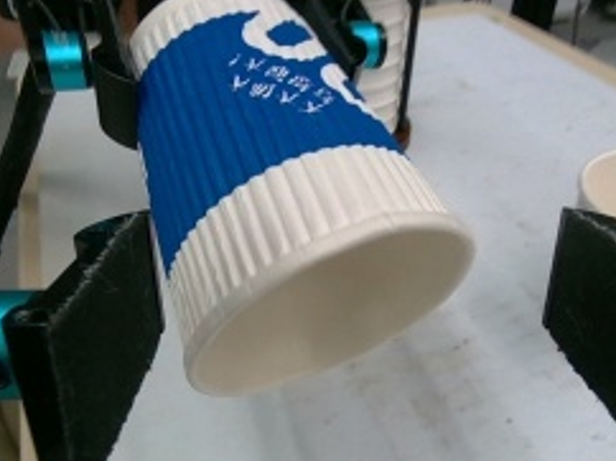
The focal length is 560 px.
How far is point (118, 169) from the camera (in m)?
0.420
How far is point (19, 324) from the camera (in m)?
0.068
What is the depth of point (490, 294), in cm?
31.6
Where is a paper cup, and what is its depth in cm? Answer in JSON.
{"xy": [316, 245], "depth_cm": 9.8}
